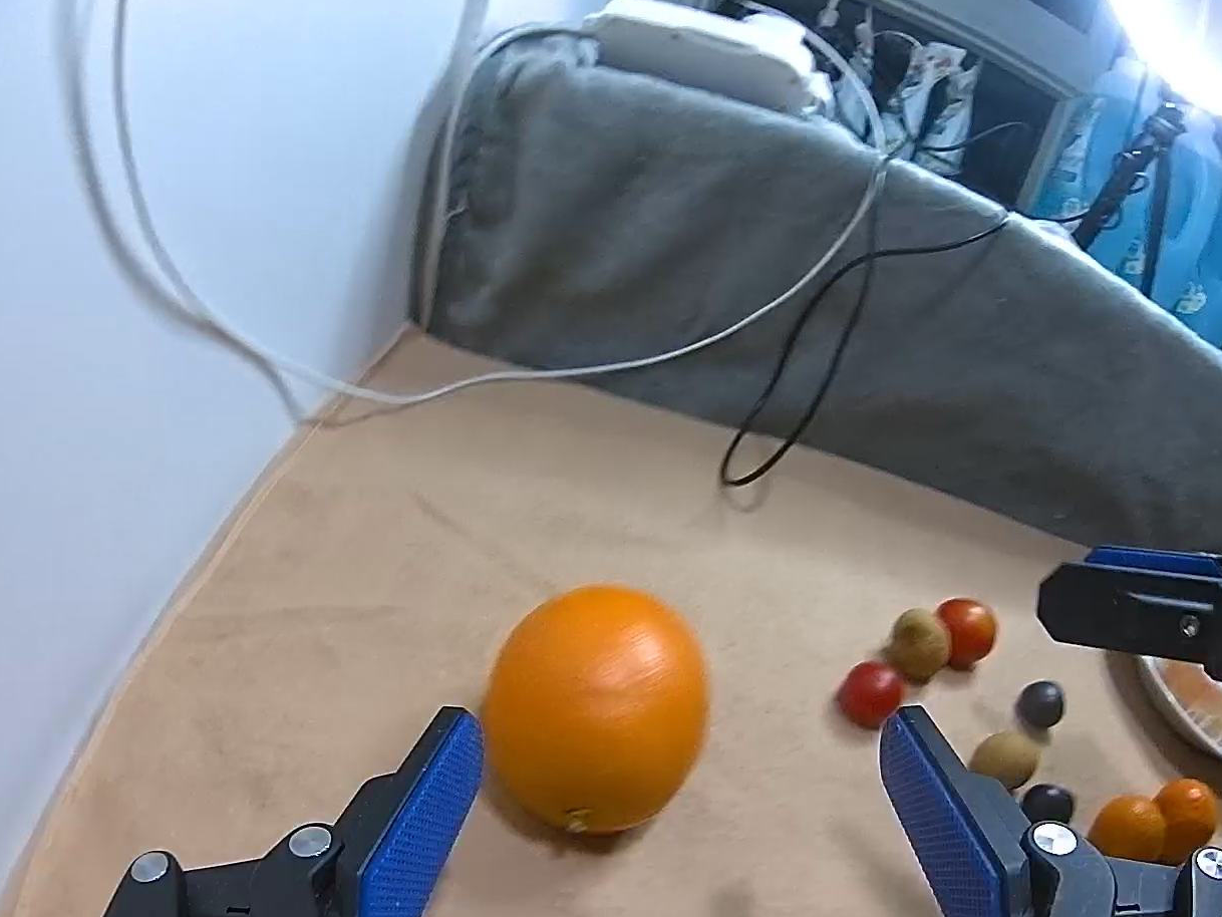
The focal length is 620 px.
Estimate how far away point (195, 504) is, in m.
0.182
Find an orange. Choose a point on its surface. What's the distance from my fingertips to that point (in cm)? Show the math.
Where the fingertips would meet: at (681, 709), depth ≈ 13.1 cm
Orange: at (596, 704), depth ≈ 14.7 cm
Ahead = object depth − fingertip depth = 14.7 − 13.1 = 1.6 cm
Right of the fingertips ≈ -2.1 cm
Down from the fingertips ≈ 0.3 cm
Straight-line distance = √(ahead² + right² + down²) = √(1.6² + (-2.1)² + 0.3²) = 2.7 cm
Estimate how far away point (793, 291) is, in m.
0.318
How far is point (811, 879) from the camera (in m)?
0.173
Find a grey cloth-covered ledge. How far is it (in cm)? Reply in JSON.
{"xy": [624, 215], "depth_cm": 30.0}
